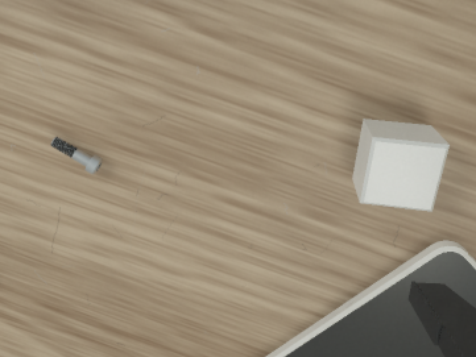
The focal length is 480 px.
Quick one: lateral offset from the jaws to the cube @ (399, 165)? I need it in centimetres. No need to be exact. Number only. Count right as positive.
+8
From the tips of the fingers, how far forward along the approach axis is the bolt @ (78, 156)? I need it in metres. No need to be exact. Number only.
0.13
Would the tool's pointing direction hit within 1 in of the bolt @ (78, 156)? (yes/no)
no
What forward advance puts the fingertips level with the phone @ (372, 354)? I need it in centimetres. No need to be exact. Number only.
11
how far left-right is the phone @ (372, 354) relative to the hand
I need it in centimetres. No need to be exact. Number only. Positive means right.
+9
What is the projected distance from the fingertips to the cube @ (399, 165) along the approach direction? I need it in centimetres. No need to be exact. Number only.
9
